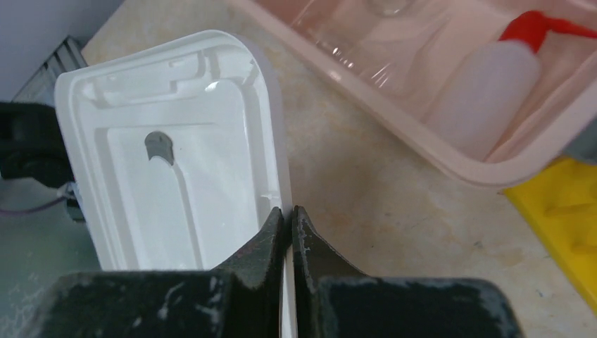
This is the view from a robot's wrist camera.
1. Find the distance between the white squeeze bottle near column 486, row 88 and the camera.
254 millimetres
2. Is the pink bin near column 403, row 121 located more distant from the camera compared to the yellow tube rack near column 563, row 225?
no
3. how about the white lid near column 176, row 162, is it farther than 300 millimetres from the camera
no
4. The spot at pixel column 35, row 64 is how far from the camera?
581 millimetres
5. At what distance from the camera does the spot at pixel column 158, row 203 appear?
216 millimetres
